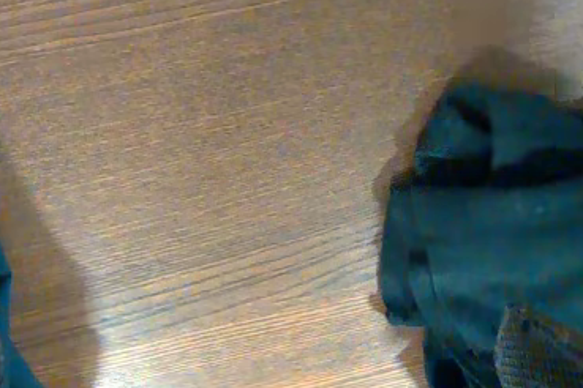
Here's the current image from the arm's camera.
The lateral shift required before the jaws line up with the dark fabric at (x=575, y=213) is 18.8 centimetres right.
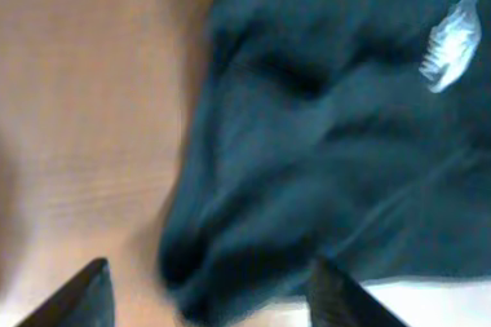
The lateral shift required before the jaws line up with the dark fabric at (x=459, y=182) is 15.8 centimetres right.
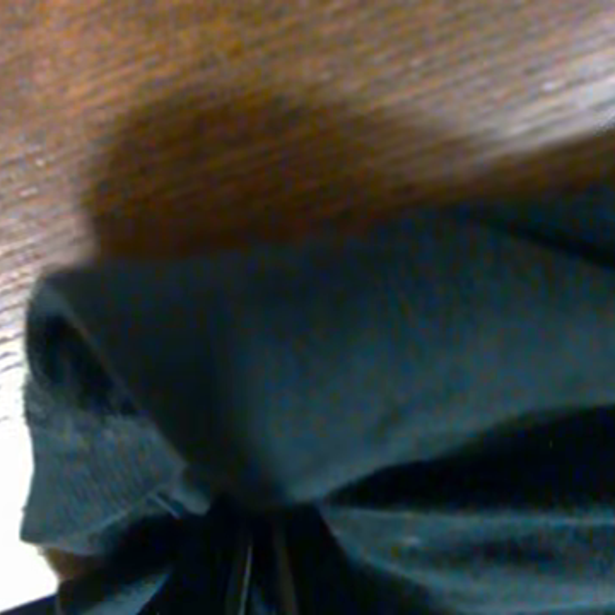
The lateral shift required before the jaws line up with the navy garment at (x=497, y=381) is 4.0 centimetres right.
